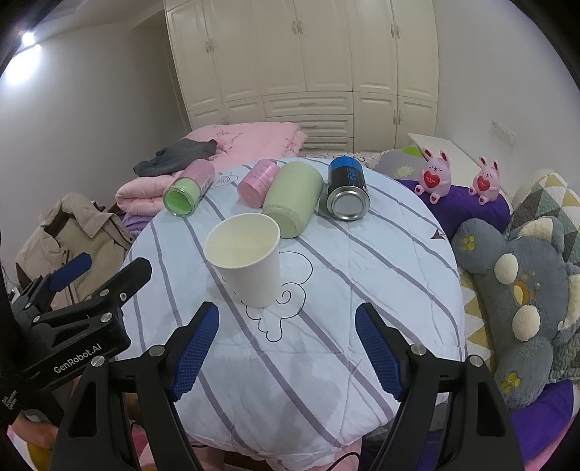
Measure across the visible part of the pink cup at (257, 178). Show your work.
True span ≈ 9.0 cm
Opposite edges: (246, 204), (267, 159)
Span in pixels = sqrt((267 - 246)^2 + (204 - 159)^2) = 50 px
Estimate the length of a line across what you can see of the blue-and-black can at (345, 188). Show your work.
True span ≈ 5.9 cm
Opposite edges: (327, 188), (367, 188)
Span in pixels = 367 - 327 = 40 px
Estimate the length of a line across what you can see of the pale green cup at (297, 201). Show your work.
True span ≈ 7.3 cm
Opposite edges: (269, 188), (314, 210)
Span in pixels = sqrt((314 - 269)^2 + (210 - 188)^2) = 50 px
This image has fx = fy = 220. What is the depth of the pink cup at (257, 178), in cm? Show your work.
Distance from the camera = focal length * true span / span in pixels = 220 * 9.0 / 50 = 39.6 cm
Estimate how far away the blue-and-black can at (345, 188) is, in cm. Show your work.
Distance from the camera = focal length * true span / span in pixels = 220 * 5.9 / 40 = 32.5 cm
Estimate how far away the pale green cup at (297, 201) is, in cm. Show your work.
Distance from the camera = focal length * true span / span in pixels = 220 * 7.3 / 50 = 32.1 cm
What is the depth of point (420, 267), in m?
0.257
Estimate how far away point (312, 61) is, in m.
1.384
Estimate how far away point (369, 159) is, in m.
1.420
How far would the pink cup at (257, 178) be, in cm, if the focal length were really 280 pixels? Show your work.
Distance from the camera = focal length * true span / span in pixels = 280 * 9.0 / 50 = 50.4 cm
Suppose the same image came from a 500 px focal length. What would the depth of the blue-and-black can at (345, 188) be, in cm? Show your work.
Distance from the camera = focal length * true span / span in pixels = 500 * 5.9 / 40 = 73.8 cm
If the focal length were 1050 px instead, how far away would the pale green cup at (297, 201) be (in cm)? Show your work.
Distance from the camera = focal length * true span / span in pixels = 1050 * 7.3 / 50 = 153.3 cm
